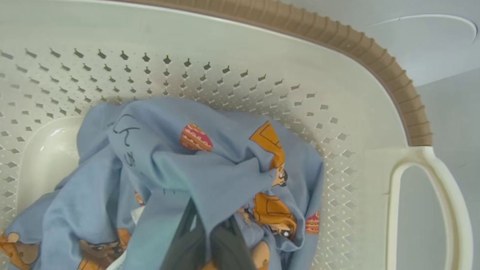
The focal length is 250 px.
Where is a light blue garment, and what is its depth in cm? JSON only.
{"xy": [173, 165], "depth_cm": 9.9}
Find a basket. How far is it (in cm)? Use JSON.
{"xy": [15, 59], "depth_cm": 12.3}
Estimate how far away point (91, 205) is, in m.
0.144
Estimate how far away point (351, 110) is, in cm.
14.6
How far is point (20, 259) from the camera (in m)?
0.175
